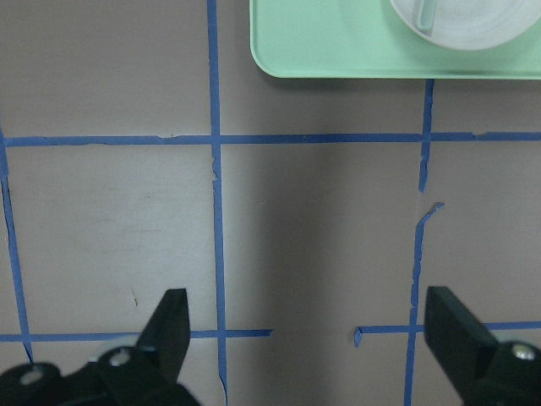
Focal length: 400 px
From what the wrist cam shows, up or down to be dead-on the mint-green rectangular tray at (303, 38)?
Up.
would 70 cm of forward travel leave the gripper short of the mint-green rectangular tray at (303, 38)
No.
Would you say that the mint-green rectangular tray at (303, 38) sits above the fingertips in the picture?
Yes.
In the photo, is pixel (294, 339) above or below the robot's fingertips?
Below.
